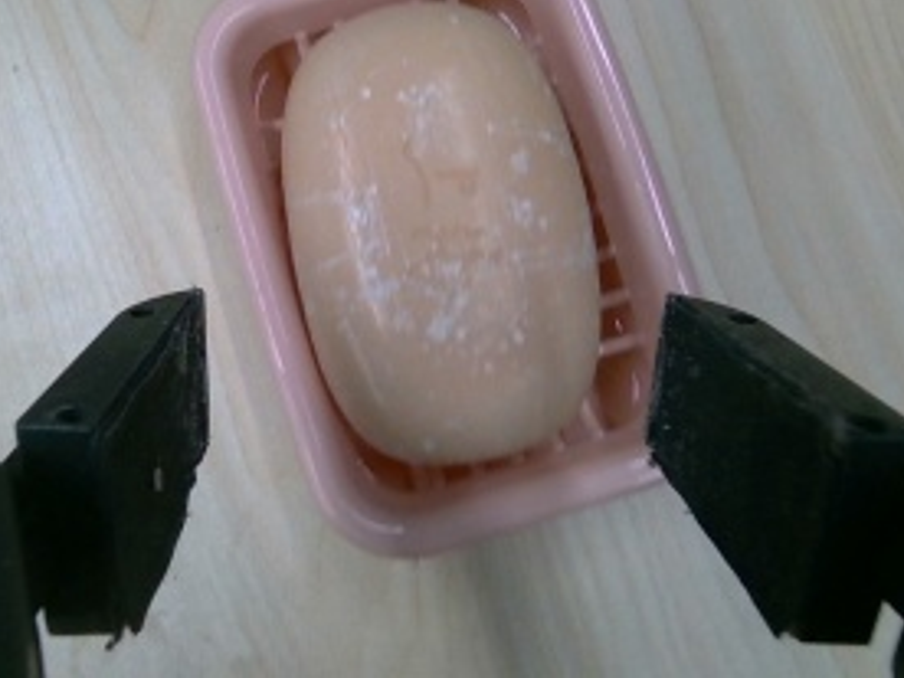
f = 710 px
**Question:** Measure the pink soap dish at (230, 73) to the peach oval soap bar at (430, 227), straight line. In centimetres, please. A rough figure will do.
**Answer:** 5 cm.

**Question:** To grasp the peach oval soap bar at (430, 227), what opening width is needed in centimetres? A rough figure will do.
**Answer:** 6 cm.

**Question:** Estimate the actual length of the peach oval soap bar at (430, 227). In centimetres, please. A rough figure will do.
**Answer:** 9 cm.

